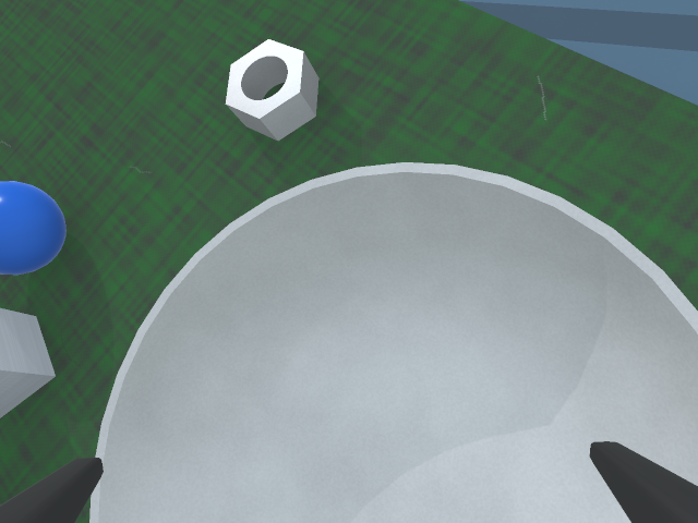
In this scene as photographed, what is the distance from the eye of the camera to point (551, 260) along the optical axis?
13.7 centimetres

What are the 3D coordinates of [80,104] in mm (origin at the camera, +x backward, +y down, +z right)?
(-255, -79, -134)

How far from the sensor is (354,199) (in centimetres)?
15.3

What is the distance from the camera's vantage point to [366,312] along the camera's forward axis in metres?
0.170

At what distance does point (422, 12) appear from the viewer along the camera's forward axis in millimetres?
207

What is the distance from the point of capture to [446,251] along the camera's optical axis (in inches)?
6.12

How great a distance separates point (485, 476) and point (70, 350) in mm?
169

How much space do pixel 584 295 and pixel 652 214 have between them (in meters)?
0.046

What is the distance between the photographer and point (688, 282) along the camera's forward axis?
14.9 centimetres

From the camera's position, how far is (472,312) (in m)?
0.158

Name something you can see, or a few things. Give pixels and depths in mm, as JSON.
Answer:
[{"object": "bowl", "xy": [400, 362], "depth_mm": 164}, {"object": "ball", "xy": [28, 228], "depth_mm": 202}, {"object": "nut", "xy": [266, 76], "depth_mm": 214}]

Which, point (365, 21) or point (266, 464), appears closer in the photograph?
point (266, 464)

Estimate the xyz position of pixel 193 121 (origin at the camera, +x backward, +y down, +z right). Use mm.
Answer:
(-228, -63, -69)

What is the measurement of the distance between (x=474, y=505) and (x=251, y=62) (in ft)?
0.582

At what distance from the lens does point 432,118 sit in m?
0.191

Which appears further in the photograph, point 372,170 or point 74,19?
point 74,19

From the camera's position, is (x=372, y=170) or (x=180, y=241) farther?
(x=180, y=241)

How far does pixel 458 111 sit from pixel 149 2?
0.178 meters
